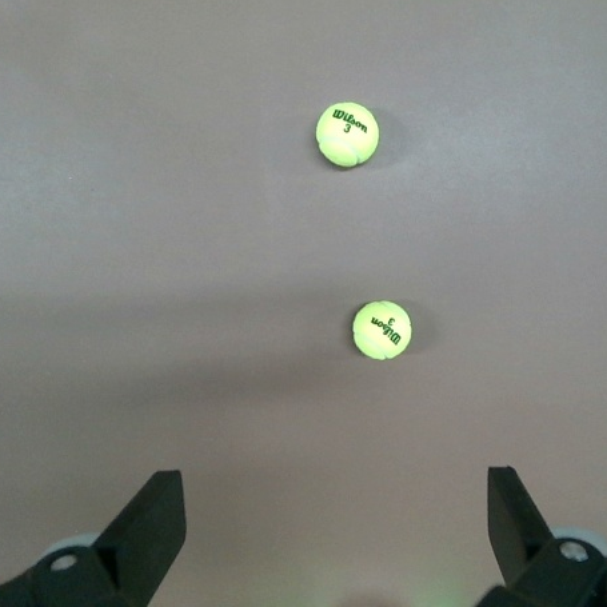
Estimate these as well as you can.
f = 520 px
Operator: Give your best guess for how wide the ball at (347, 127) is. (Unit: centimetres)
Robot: 6.7 cm
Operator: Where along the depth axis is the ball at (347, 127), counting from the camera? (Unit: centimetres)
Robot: 54.7 cm
